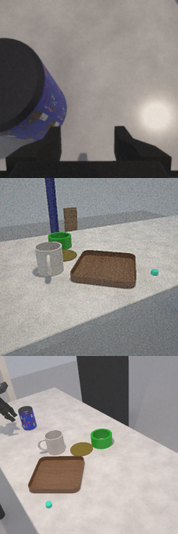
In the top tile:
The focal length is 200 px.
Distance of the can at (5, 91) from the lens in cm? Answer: 14.1 cm
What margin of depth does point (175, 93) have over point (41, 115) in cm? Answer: 8.5 cm
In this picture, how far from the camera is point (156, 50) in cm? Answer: 26.2 cm
